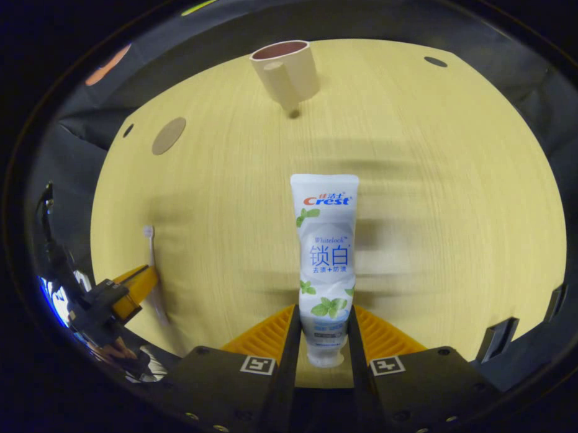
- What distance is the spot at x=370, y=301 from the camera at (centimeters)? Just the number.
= 15.0
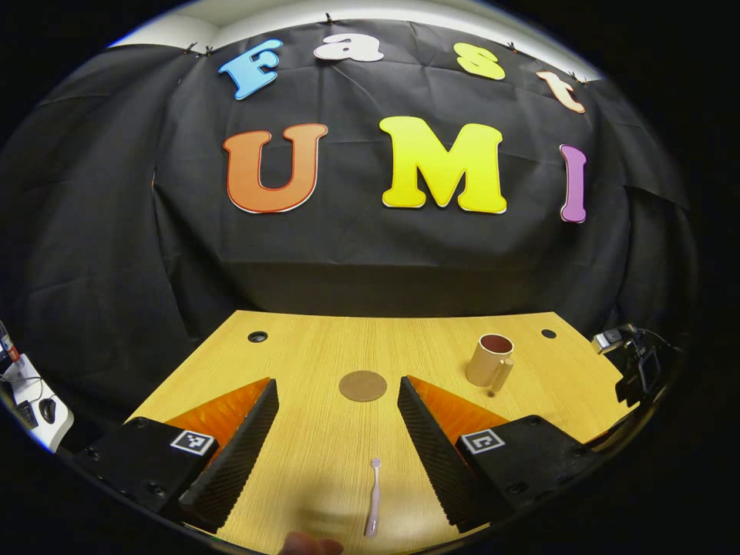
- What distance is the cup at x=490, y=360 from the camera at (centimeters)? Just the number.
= 33.6
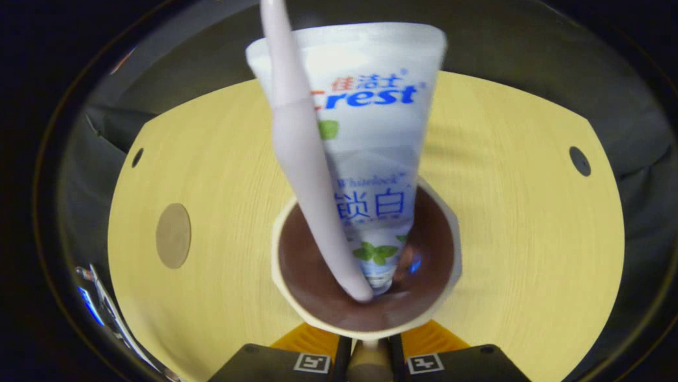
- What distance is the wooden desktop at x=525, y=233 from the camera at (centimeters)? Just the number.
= 17.3
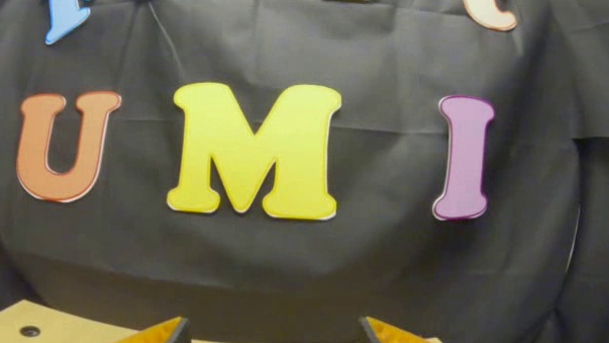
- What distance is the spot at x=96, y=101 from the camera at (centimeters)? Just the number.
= 66.2
